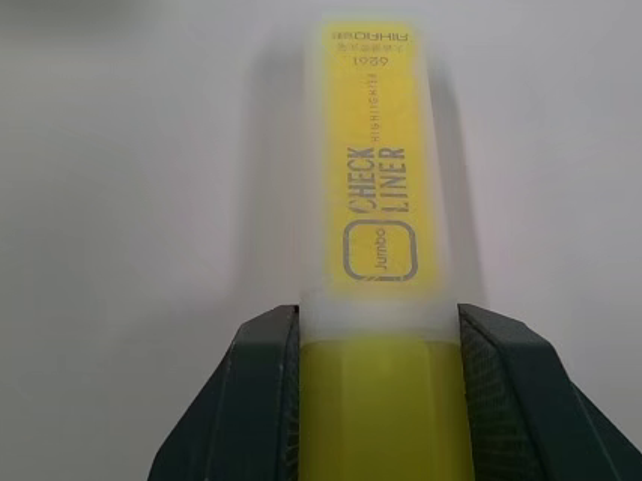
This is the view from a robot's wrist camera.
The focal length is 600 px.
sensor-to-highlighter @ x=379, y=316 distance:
8.8 cm.
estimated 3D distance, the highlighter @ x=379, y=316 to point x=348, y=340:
0.6 cm.
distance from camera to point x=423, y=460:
7.7 cm.
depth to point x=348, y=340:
8.5 cm.
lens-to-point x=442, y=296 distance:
9.0 cm.
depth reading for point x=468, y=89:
14.2 cm.
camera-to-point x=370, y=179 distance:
9.9 cm.
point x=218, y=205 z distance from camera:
12.2 cm.
